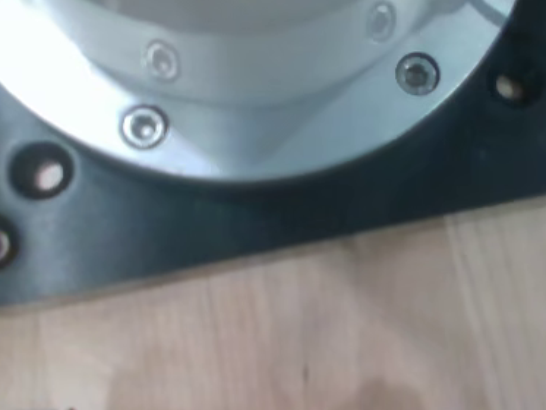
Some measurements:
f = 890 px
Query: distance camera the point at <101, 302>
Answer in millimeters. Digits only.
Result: 183
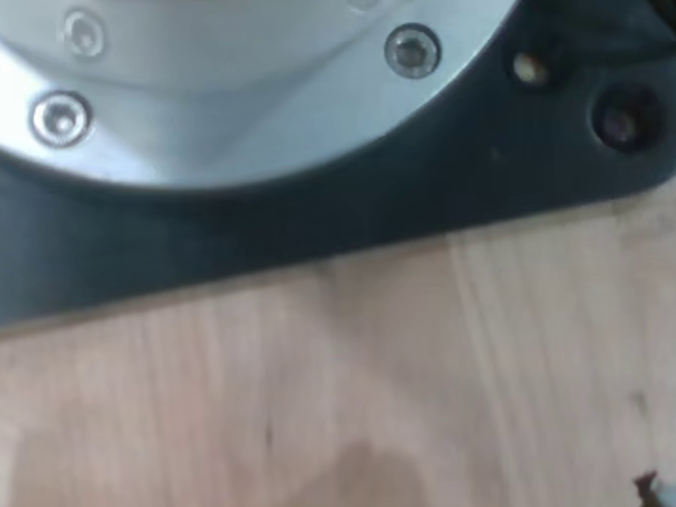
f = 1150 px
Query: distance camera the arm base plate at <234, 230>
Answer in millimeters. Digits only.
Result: 179
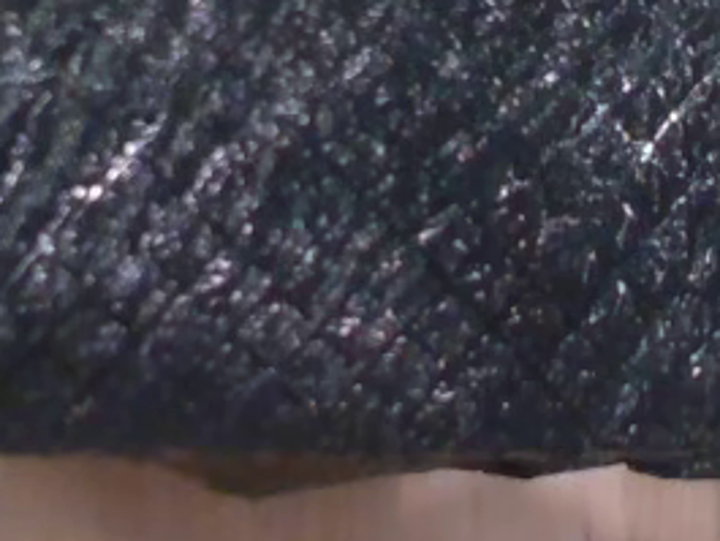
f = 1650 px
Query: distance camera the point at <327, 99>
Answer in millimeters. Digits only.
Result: 223
